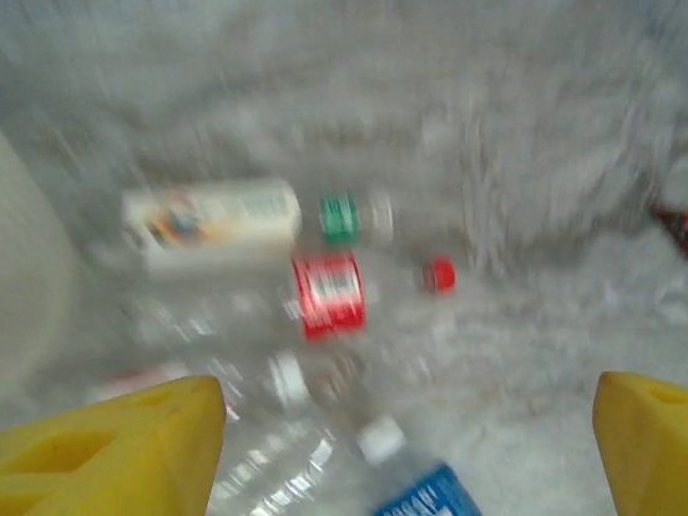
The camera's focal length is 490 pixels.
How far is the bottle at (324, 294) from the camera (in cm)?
37.8
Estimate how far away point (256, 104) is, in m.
0.481
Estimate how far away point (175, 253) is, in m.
0.347
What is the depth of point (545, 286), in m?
0.453
